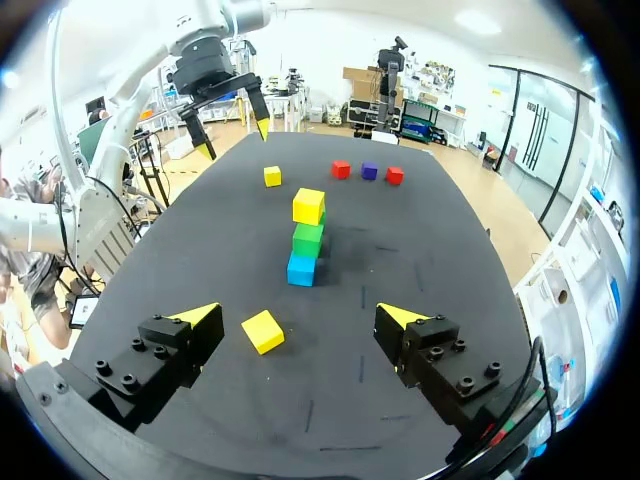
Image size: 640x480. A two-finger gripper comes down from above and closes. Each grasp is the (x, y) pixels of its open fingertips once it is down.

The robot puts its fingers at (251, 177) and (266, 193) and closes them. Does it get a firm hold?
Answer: No

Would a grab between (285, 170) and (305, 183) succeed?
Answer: No

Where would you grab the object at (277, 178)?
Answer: [[260, 181], [284, 178]]

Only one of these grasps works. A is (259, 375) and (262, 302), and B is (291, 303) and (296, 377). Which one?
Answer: A

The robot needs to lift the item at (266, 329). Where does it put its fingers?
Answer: [[244, 348], [286, 324]]

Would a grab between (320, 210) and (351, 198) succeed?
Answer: No

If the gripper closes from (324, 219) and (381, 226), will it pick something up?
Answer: No

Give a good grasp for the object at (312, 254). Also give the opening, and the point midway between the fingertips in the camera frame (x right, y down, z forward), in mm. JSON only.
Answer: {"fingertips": [[281, 220], [336, 225]], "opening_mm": 66, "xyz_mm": [3, -11, 250]}

